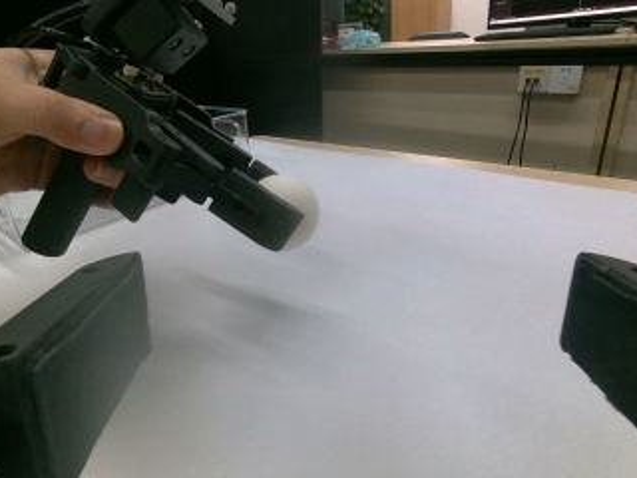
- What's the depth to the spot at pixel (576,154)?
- I'd estimate 140.1 cm.
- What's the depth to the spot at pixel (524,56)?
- I'd estimate 139.1 cm.
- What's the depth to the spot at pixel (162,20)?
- I'd estimate 18.9 cm.
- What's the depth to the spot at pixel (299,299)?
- I'd estimate 26.6 cm.
